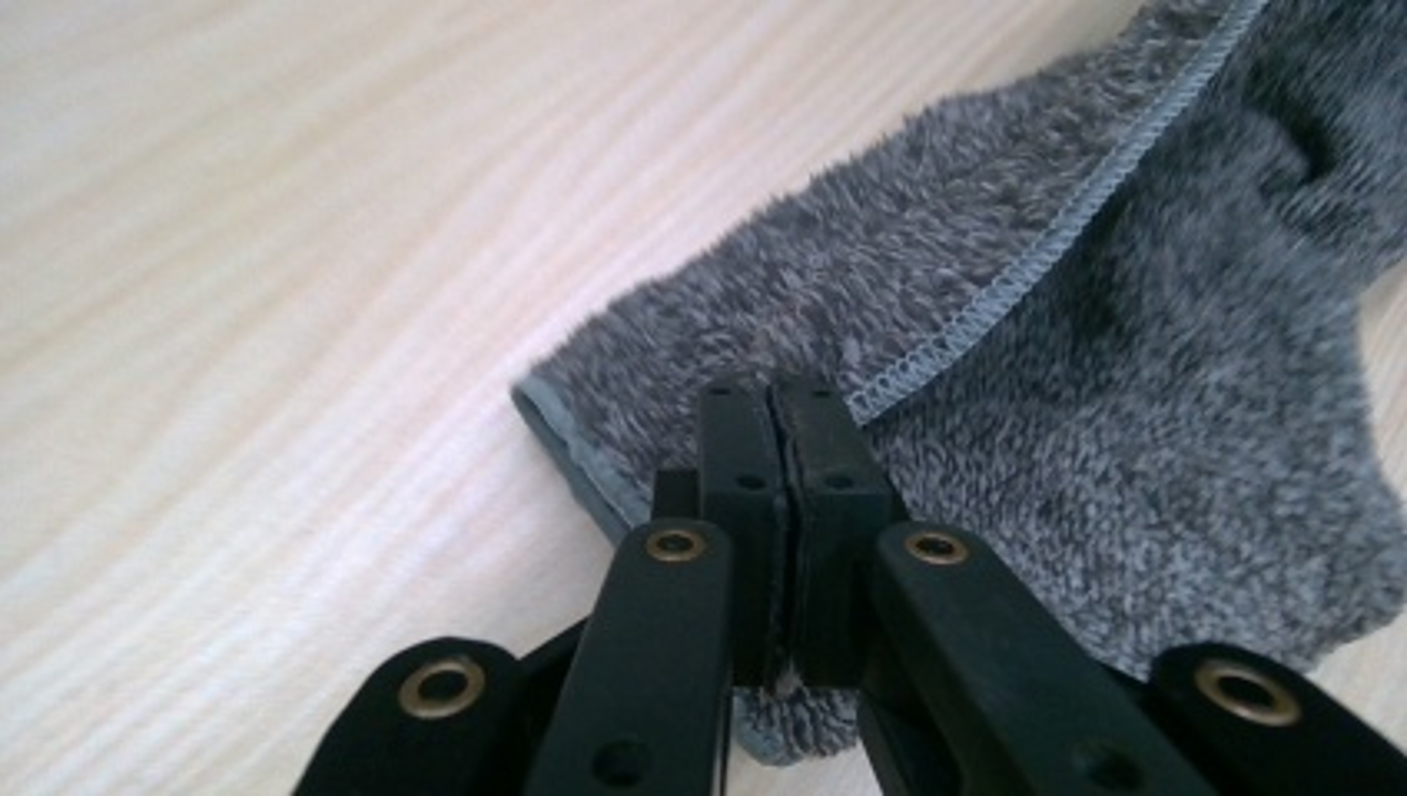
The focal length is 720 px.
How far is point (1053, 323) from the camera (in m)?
0.18
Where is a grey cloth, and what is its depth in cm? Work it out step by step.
Position in the image: (1199, 200)
Endpoints: (572, 336), (1355, 336)
Size in the image = 1355 − 572 = 783 px
True size ≈ 19.4 cm
Depth = focal length × true size ÷ size in the image = 720 × 19.4 ÷ 783 = 17.8 cm
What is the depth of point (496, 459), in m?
0.17
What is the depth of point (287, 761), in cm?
13.8
